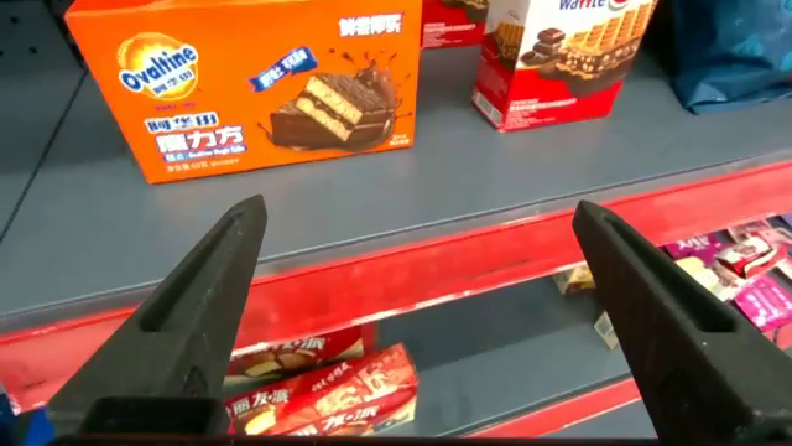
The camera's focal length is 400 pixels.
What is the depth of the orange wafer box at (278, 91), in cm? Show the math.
Actual size ≈ 18.5 cm
Edge pixels: (102, 91), (416, 91)
Apparent size = 416 - 102 = 314 px
Distance from the camera = focal length × actual size / apparent size = 400 × 18.5 / 314 = 23.6 cm
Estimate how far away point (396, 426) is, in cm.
56.5
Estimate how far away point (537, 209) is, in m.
0.255
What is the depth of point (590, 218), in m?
0.116
